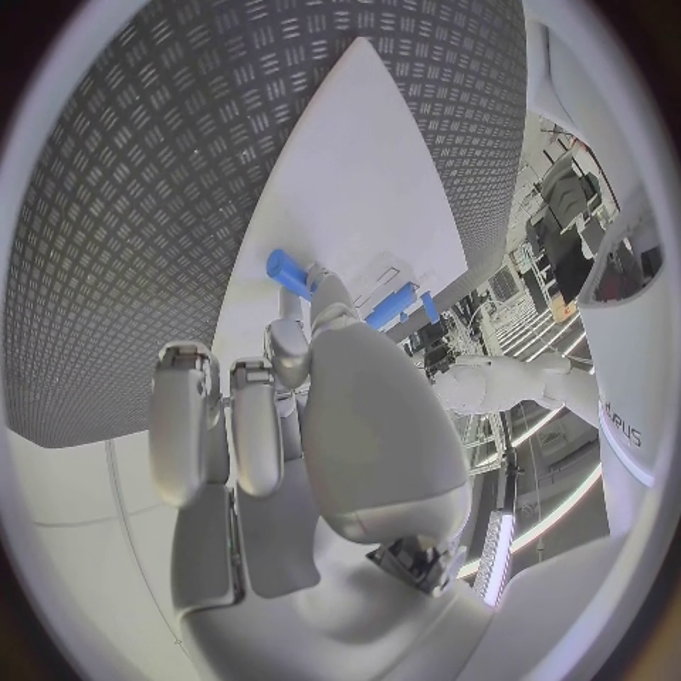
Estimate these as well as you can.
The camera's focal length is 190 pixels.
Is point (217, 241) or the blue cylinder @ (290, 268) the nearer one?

Point (217, 241)

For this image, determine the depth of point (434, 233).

Roughly 0.158 m

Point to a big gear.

Not visible

